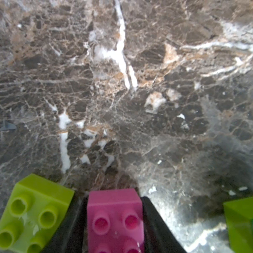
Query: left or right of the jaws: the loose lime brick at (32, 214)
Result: left
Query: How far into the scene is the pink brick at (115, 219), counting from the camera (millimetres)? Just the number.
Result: 77
